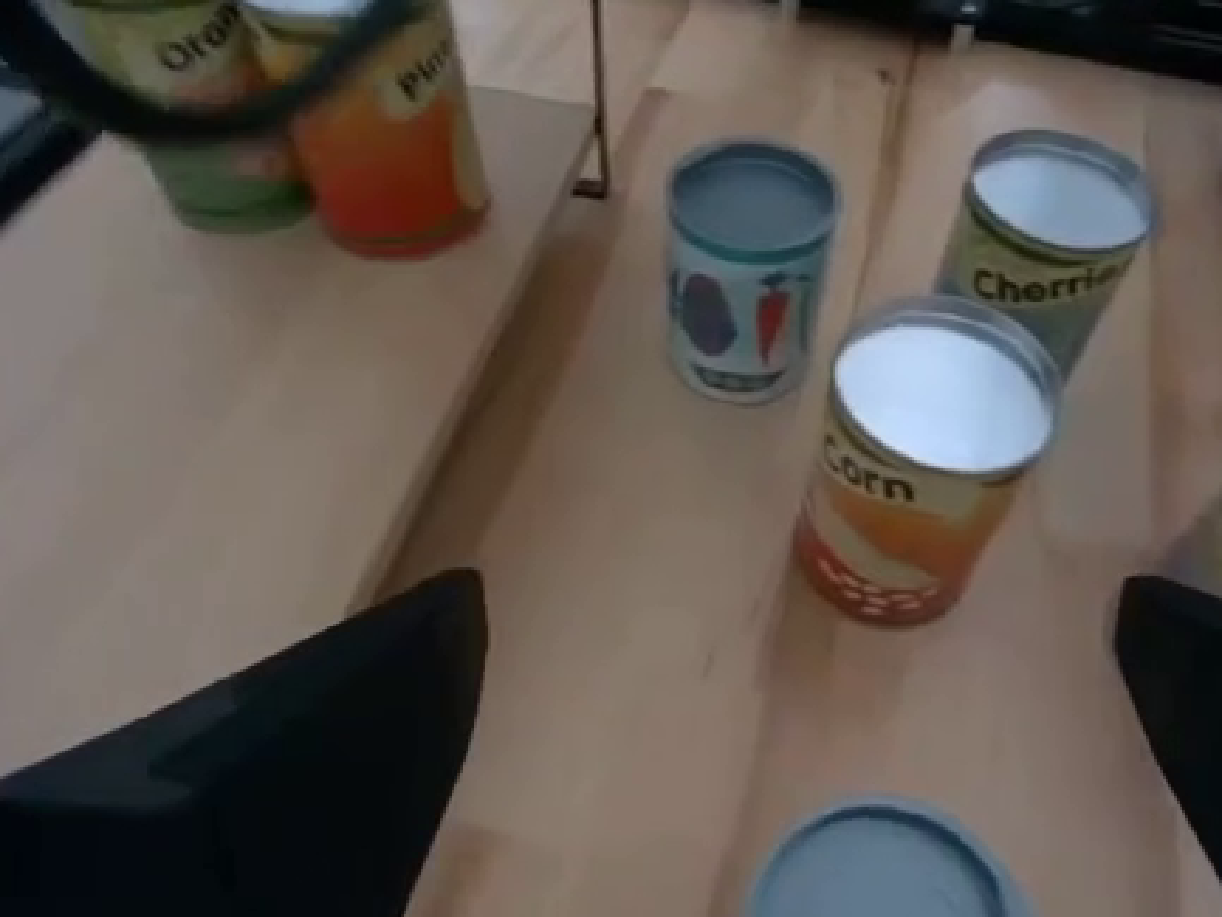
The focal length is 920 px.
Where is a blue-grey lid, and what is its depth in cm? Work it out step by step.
Position in the image: (881, 890)
Endpoints: (757, 881), (1011, 881)
Span in pixels = 1011 - 757 = 254 px
True span ≈ 5.7 cm
Distance from the camera = focal length × true span / span in pixels = 920 × 5.7 / 254 = 20.6 cm
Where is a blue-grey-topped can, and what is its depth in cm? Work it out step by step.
Position in the image: (754, 193)
Endpoints: (747, 402), (756, 143)
Span in pixels = √((756 - 747)² + (402 - 143)²) = 259 px
True span ≈ 10.2 cm
Distance from the camera = focal length × true span / span in pixels = 920 × 10.2 / 259 = 36.2 cm
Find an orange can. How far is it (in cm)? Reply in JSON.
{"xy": [385, 136], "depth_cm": 31.4}
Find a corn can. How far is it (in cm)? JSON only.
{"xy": [944, 390], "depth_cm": 27.1}
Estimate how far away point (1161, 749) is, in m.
0.099
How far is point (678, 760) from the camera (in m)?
0.298
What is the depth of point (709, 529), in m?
0.350
